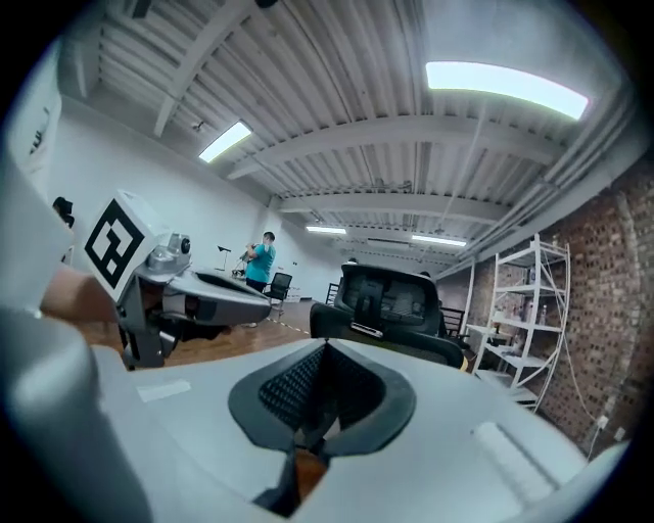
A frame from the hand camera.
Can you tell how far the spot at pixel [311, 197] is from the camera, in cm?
370.1 centimetres.
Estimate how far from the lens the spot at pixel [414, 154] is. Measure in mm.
1814 millimetres.
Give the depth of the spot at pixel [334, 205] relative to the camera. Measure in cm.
338.5 centimetres.
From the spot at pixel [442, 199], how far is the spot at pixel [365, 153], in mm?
1722 millimetres.
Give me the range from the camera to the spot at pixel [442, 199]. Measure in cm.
243.8 centimetres.
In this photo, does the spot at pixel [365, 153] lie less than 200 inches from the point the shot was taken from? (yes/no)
Yes.
